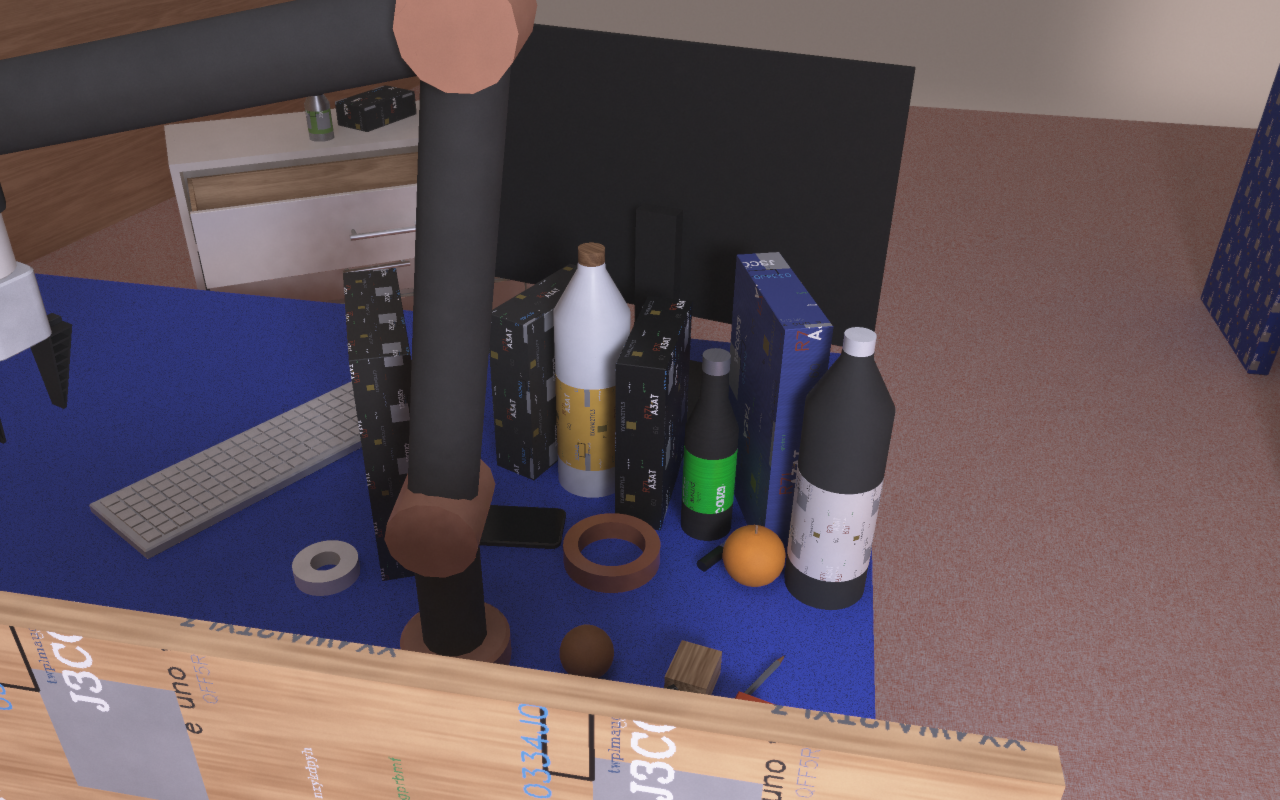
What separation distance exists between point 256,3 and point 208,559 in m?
3.637

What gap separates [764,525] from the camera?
3.792ft

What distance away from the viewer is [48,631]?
0.476m

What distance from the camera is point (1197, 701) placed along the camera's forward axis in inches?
75.78

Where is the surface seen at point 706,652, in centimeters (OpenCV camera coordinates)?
(6.5, 24.7, 101.5)

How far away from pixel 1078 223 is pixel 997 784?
3.879 metres

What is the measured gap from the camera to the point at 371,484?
1.067 meters

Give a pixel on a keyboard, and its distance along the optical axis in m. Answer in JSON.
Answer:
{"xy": [232, 474], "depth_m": 1.274}

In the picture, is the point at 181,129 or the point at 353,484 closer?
the point at 353,484

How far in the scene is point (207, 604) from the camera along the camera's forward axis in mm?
1101

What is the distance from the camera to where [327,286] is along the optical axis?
2.144m

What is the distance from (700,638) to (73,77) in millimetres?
743

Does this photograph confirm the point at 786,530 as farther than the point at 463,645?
Yes

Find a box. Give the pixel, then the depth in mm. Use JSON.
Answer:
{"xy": [380, 393], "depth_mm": 1015}

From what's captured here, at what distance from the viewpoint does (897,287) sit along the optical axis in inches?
133.97

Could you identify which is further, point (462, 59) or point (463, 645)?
point (463, 645)

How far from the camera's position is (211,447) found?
1.322 metres

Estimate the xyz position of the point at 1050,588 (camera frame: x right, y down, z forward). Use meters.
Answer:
(0.863, 0.396, 2.180)

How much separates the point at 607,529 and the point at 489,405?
33.3cm
